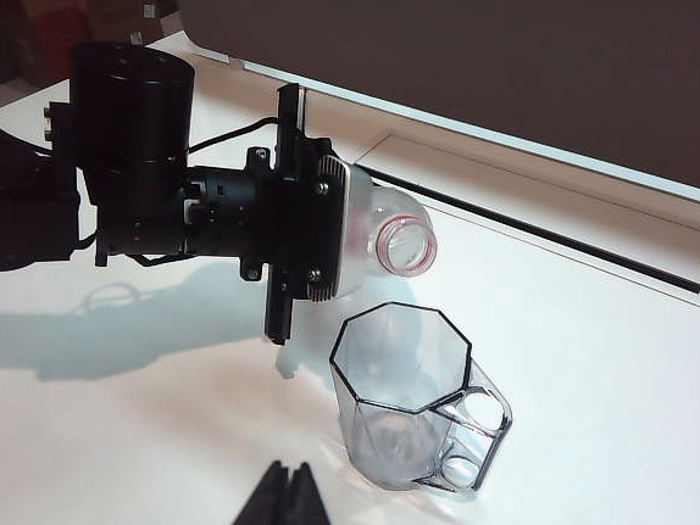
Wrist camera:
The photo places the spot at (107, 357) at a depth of 45 centimetres.
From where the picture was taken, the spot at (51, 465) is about 38 centimetres away.
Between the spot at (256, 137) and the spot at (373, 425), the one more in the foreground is the spot at (373, 425).
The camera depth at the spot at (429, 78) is 68 centimetres.
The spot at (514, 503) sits 36 centimetres from the camera.
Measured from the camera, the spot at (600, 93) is 57 centimetres away.
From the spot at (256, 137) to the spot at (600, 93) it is 40 centimetres.
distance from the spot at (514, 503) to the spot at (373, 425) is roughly 12 centimetres
